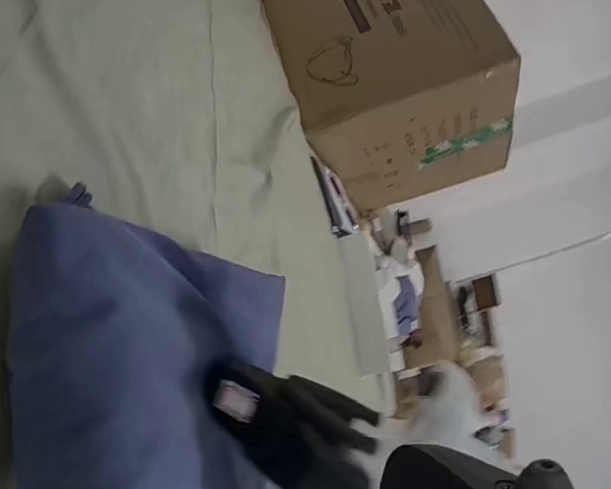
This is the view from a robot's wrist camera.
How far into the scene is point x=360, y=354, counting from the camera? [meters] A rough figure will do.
The camera is 0.82 meters from point x=360, y=354.
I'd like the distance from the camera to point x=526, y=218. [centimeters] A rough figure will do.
Roughly 292 centimeters from the viewpoint.
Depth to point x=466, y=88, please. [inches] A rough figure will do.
33 inches.
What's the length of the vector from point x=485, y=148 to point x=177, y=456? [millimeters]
Looks like 1136 millimeters.
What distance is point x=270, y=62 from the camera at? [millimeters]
About 801 millimeters.
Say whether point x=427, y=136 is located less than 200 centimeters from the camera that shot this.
yes
